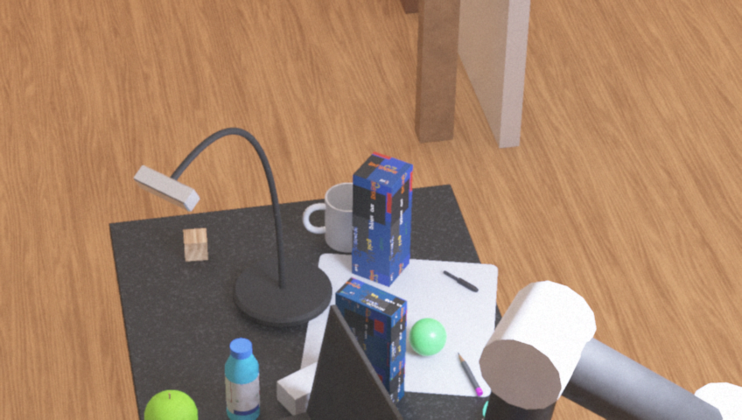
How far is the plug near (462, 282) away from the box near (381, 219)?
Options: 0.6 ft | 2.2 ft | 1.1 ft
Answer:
0.6 ft
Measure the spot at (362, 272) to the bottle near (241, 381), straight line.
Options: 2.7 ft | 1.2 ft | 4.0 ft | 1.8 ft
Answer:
1.2 ft
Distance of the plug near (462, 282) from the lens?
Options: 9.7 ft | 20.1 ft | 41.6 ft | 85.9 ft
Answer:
9.7 ft
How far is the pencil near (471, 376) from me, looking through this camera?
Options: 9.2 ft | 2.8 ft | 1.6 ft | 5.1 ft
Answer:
9.2 ft
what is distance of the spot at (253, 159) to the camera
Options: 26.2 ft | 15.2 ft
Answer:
15.2 ft
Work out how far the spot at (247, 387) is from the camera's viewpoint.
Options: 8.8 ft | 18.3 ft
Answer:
8.8 ft
